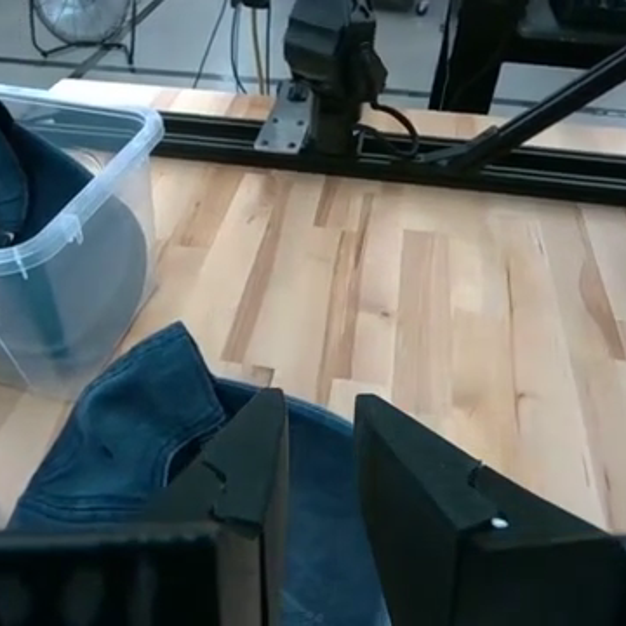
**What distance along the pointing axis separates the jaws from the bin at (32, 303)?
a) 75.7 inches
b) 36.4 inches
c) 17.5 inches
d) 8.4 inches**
d) 8.4 inches

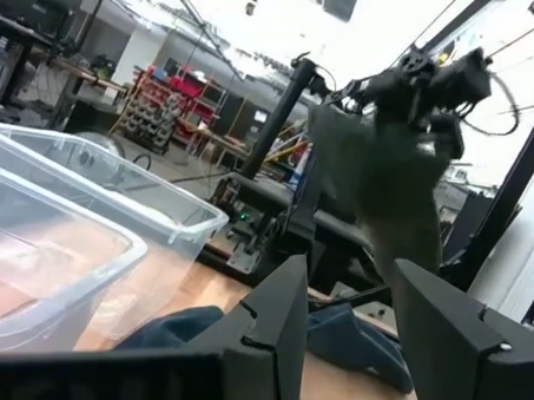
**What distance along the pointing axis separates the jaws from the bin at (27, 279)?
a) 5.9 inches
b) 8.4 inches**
b) 8.4 inches

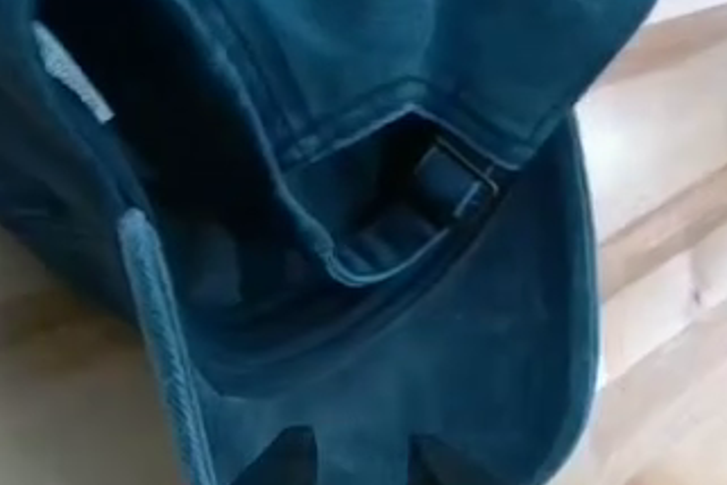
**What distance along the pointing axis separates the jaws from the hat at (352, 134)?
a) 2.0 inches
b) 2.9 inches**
b) 2.9 inches

